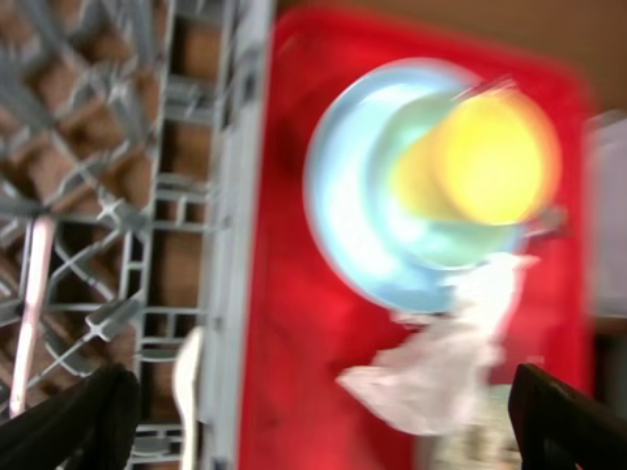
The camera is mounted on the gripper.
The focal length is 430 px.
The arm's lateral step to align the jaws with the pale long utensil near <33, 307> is 15 cm to the left.
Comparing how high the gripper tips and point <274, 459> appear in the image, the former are higher.
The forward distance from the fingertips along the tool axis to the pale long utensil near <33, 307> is 11 cm.
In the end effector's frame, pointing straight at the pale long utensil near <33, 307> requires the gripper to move down.
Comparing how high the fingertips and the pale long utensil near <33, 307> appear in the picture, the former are lower.
